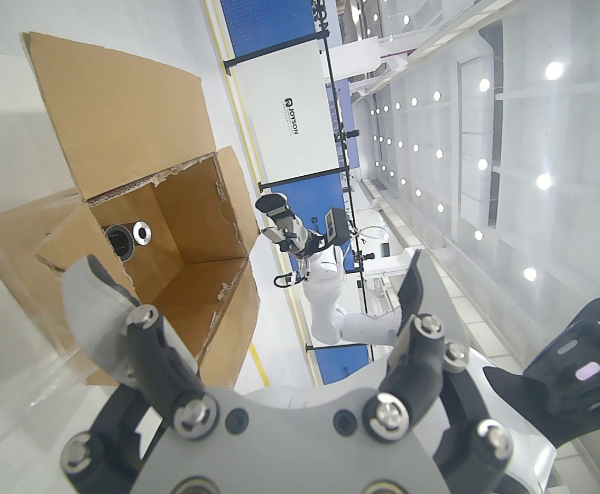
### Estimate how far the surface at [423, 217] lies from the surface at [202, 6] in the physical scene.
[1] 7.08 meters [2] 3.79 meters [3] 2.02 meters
[1]

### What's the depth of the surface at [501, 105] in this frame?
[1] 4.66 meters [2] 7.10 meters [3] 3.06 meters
[1]

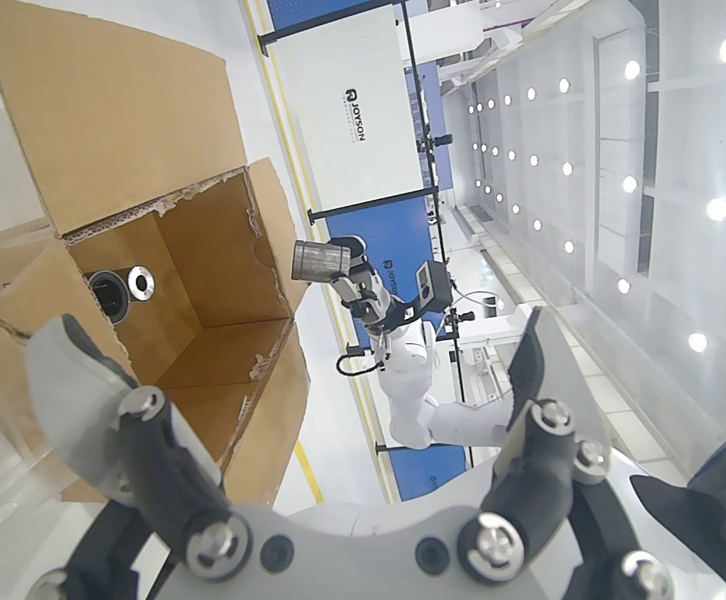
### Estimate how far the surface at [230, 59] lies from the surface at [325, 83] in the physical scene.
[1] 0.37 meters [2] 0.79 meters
[2]

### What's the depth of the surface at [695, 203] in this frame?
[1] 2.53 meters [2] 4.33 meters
[2]

